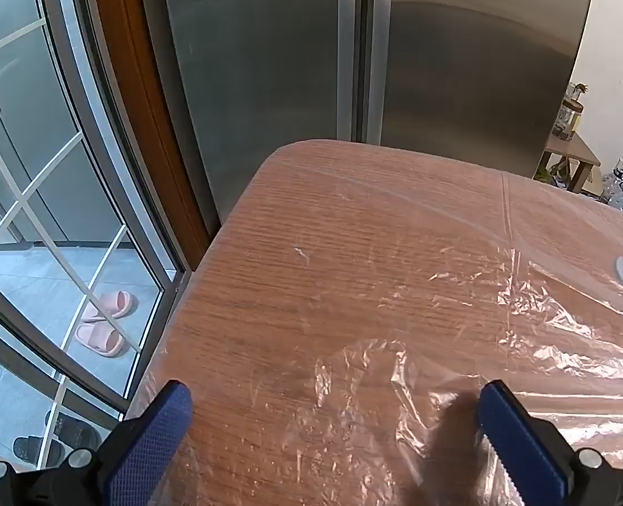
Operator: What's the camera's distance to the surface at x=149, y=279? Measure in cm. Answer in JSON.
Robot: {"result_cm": 117.6}
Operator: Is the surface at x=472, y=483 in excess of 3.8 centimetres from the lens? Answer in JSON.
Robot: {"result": true}
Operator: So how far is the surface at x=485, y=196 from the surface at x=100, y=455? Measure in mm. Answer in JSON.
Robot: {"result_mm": 204}
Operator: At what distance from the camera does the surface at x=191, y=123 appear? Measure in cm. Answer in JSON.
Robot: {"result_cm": 82.6}
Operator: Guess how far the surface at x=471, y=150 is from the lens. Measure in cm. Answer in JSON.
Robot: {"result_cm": 73.0}
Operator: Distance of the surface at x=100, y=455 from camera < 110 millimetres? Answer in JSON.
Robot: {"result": true}
